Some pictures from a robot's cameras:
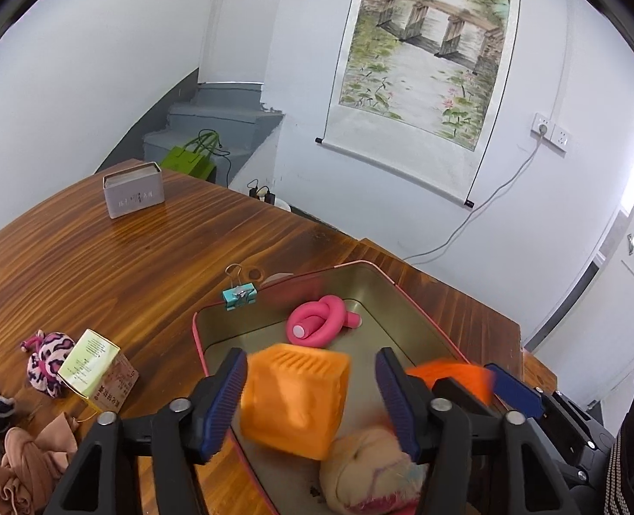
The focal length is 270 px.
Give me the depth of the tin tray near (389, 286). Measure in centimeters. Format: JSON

{"answer_cm": 24.5}

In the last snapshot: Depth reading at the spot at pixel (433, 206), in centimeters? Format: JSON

{"answer_cm": 107.5}

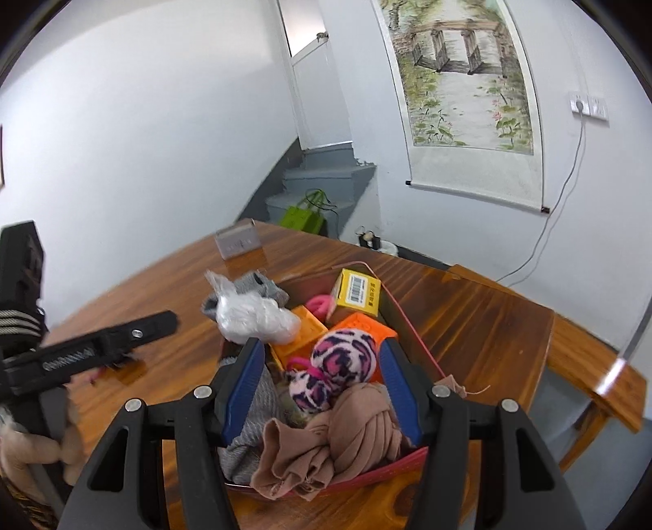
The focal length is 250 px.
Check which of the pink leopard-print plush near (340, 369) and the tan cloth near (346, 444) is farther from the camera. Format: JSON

{"answer": "pink leopard-print plush"}

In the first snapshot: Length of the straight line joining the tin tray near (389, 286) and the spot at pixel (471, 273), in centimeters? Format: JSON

{"answer_cm": 105.8}

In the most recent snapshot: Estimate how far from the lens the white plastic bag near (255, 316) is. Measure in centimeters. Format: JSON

{"answer_cm": 19.1}

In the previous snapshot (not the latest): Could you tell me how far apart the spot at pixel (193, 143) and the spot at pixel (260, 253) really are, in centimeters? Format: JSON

{"answer_cm": 115.6}

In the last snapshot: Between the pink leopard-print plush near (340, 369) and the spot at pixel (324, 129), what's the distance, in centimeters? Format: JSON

{"answer_cm": 201.7}

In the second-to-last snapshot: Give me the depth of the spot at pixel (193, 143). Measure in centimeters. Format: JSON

{"answer_cm": 116.6}

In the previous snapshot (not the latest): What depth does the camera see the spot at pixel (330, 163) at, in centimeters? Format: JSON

{"answer_cm": 128.2}

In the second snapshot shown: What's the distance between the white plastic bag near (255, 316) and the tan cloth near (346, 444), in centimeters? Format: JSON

{"answer_cm": 11.9}

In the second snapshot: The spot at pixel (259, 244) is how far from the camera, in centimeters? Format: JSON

{"answer_cm": 61.8}

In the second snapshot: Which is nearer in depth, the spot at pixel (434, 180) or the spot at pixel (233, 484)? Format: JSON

{"answer": "spot at pixel (233, 484)"}

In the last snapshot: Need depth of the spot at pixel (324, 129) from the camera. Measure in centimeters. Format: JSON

{"answer_cm": 173.4}

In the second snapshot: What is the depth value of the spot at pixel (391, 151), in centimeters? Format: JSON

{"answer_cm": 126.3}

